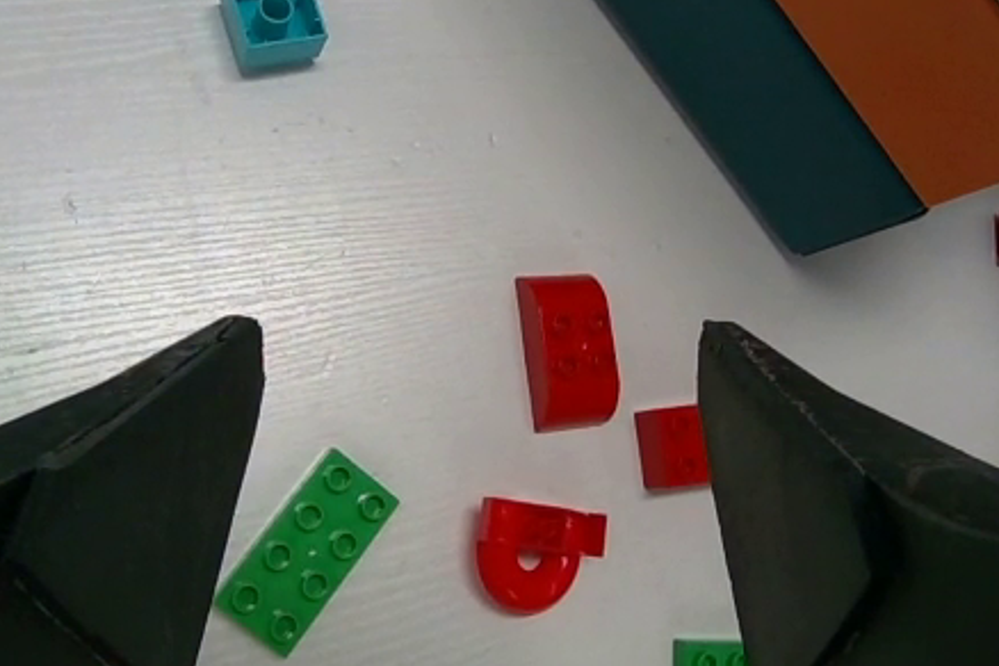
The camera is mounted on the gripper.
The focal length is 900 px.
[request] What's the minimum gripper opening that fits around the green lego at [309, 550]? No need to be exact. Say it as you would aloud.
[reply] three centimetres
[request] How far apart, point to point, are the red arch lego at [537, 550] and the green lego at [309, 550]? No need to be exact. Say it as you would aloud.
[reply] eight centimetres
[request] At what distance from the camera does the green lego at [309, 550] appear? No need to be exact. Say it as you would aloud.
[reply] thirty-one centimetres
